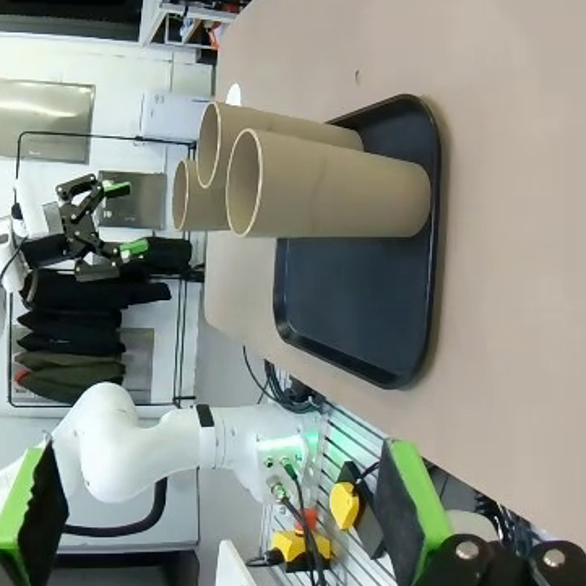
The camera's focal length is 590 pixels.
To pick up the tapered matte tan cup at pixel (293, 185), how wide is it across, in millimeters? 70 mm
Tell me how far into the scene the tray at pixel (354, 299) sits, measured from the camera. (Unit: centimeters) 59.4 cm
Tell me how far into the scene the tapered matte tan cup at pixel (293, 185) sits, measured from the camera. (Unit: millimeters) 421 mm
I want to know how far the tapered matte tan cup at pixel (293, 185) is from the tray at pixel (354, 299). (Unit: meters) 0.212 m
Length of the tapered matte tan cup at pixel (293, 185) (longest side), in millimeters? 172 mm
